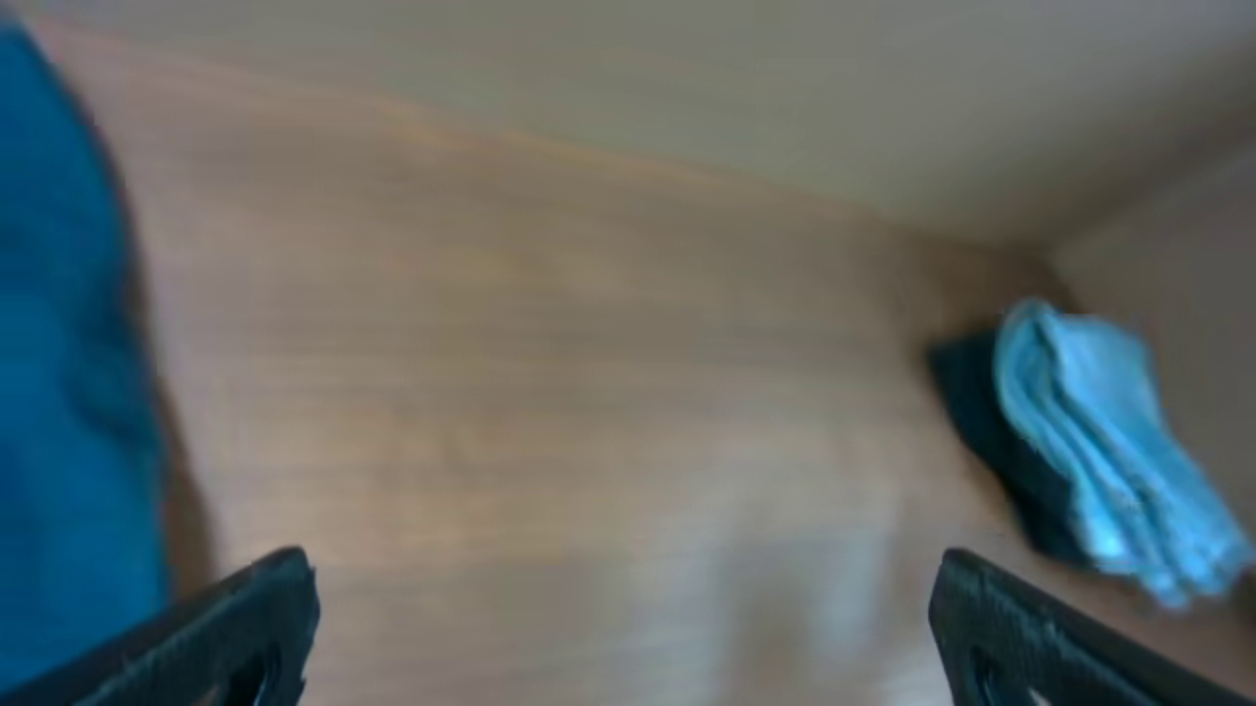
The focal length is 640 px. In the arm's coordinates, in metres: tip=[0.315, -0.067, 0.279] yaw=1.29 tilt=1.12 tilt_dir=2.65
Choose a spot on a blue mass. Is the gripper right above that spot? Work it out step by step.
Blue mass: pixel (69, 395)
Spot straight below the gripper: below the picture
Offset right in the picture ≈ -0.169 m
Offset up in the picture ≈ 0.116 m
Picture right, in the arm's axes = (cos(yaw), sin(yaw)) = (cos(1.29), sin(1.29)) = (0.277, 0.961)
Picture up, in the arm's axes = (-sin(yaw), cos(yaw)) = (-0.961, 0.277)
Move = offset right × picture right + offset up × picture up = -0.169 × (0.277, 0.961) + 0.116 × (-0.961, 0.277) = (-0.158, -0.130) m
Goal = tip + move = (0.315, -0.067) + (-0.158, -0.130) = (0.157, -0.197) m
Length of the move = √((-0.158)² + (-0.130)²) = 0.205 m
Lined up (within 0.02 m)? 0.205 ≥ 0.02, so no
